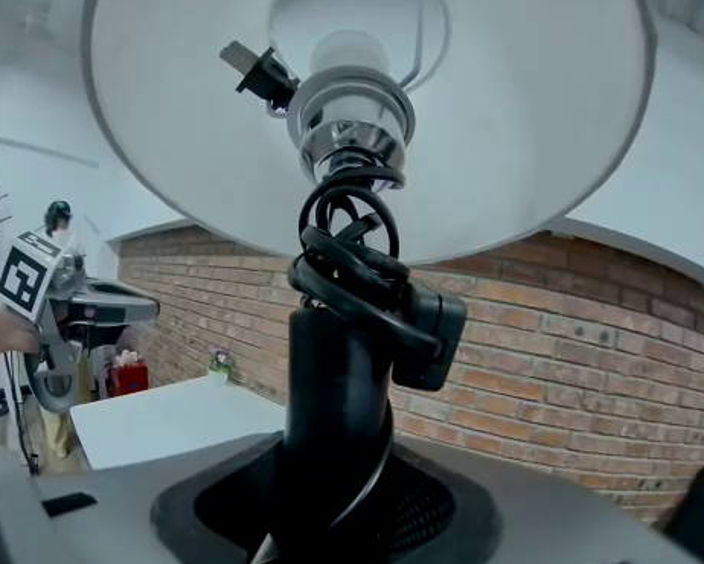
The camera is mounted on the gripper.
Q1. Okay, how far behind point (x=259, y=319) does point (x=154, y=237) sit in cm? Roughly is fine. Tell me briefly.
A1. Close to 42 cm.

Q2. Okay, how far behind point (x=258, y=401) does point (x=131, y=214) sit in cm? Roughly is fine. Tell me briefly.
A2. Close to 41 cm.

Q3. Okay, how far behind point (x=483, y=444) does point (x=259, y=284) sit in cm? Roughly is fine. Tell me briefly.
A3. Close to 33 cm.

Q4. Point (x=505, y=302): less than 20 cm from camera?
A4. no

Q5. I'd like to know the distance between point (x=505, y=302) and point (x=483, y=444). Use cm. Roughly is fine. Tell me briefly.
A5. About 39 cm apart.

